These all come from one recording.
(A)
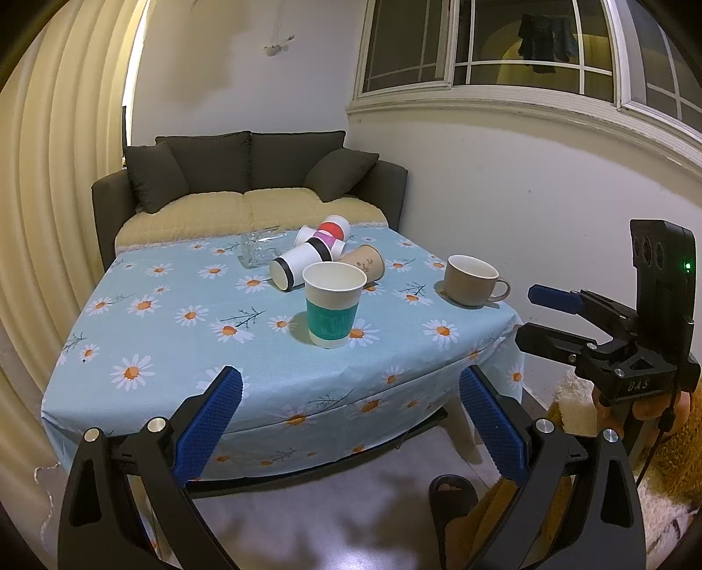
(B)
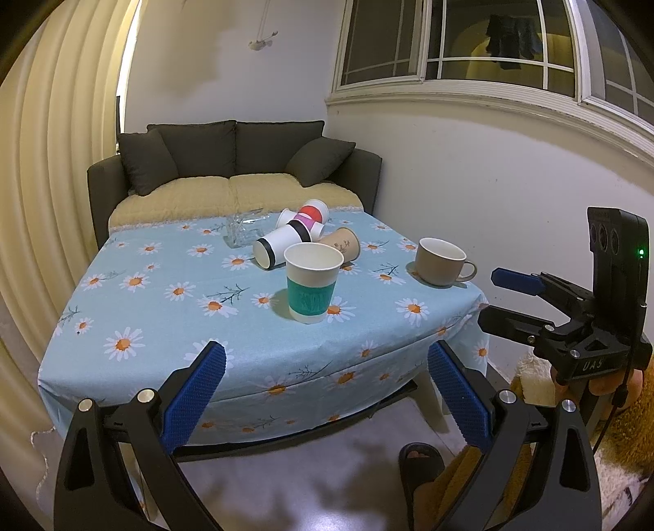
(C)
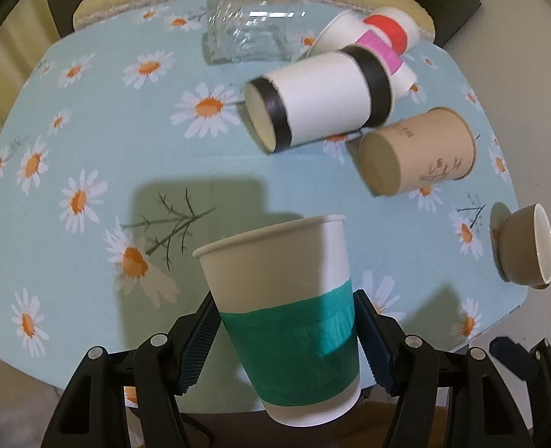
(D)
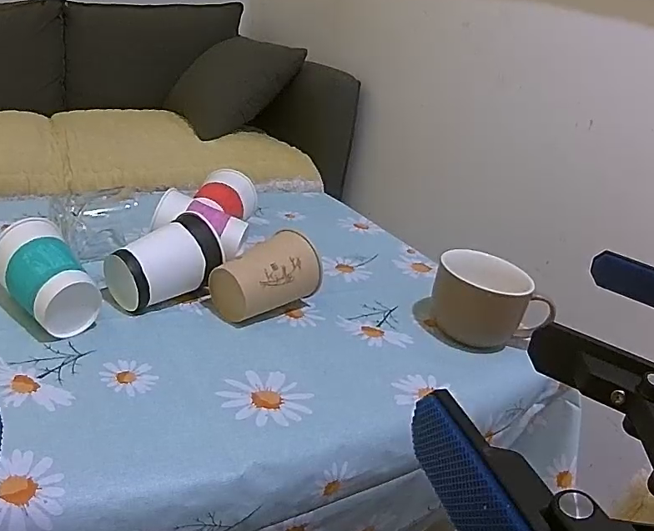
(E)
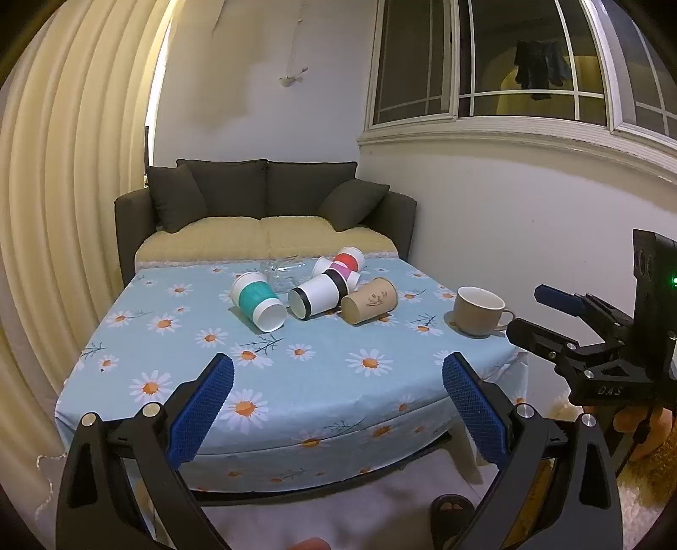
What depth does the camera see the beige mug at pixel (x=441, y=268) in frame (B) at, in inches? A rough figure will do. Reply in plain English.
About 17 inches from the camera.
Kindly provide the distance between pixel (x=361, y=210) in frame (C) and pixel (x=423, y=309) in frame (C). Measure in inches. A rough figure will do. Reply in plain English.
The distance is about 4 inches.
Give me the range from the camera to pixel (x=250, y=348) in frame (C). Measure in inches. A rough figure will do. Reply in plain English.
About 3 inches from the camera.
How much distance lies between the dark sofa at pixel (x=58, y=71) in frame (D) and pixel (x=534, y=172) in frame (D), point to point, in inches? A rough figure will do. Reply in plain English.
Close to 50 inches.
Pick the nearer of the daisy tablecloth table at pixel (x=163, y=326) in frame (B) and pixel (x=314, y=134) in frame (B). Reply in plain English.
Going with the daisy tablecloth table at pixel (x=163, y=326) in frame (B).
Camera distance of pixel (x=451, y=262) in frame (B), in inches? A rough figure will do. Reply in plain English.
17 inches, roughly.
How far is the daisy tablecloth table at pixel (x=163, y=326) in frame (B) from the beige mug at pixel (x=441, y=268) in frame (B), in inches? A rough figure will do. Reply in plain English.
Estimated: 18 inches.
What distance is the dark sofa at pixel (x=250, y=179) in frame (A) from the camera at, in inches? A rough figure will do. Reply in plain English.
52 inches or so.
